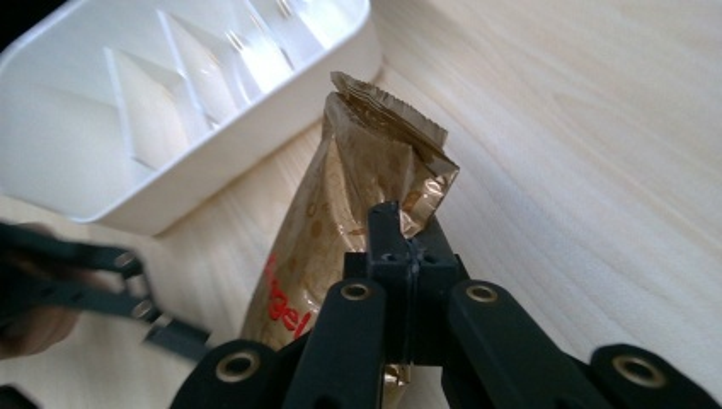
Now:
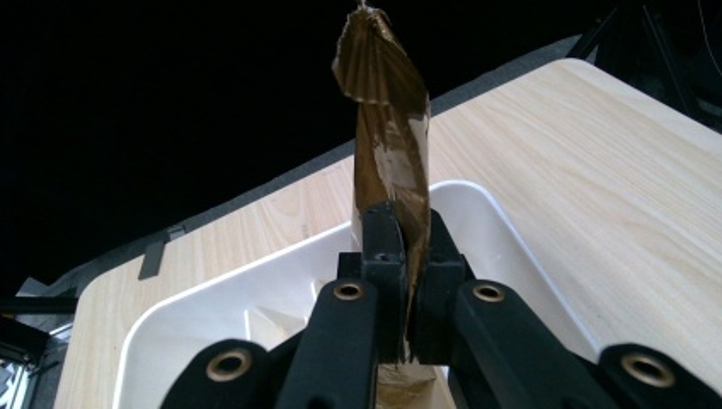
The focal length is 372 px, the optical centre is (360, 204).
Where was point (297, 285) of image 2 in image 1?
[149, 21]
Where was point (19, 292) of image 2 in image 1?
out of view
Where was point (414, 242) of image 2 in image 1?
on the gripper
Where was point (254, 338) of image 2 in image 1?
[120, 69]
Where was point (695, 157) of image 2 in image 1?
out of view
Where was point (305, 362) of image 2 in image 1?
on the gripper
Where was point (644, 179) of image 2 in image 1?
out of view
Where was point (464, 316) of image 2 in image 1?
on the gripper
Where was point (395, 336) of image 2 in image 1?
on the gripper
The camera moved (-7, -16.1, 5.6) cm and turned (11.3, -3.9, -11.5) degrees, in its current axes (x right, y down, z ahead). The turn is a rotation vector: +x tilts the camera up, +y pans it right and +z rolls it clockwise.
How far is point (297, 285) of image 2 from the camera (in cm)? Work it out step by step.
Match in image 1: (149, 21)
Lens distortion: small
With the camera's turn undone = (149, 21) rotated by (-11.3, 3.9, 11.5) degrees = (225, 78)
Shift in y = 78 − 285 = -207 px
Pixels from centre = 78 − 204 = -126 px
Depth = (focal length × move down − pixels from centre × move ahead) ÷ shift = (372 × (-16.1) − (-126) × 5.6) ÷ (-207) = (-5989.2 − (-705.6)) ÷ (-207) = -5283.6 ÷ (-207) = 25.5 cm
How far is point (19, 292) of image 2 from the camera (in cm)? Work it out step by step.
Match in image 1: out of view, so can't triangulate
Estimated depth ≈ 117.4 cm
